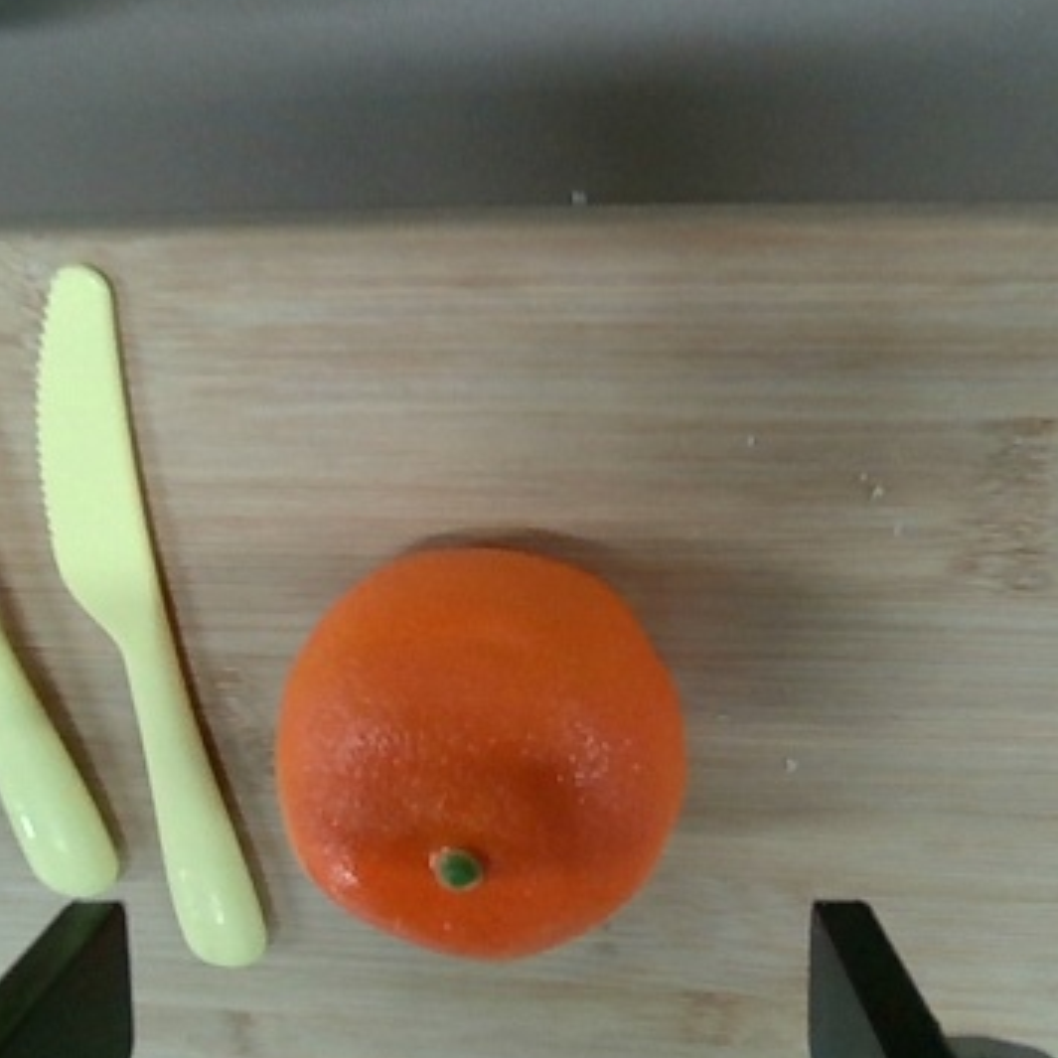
Q1. How wide must the gripper open to fit around the small round orange?
A1. approximately 73 millimeters

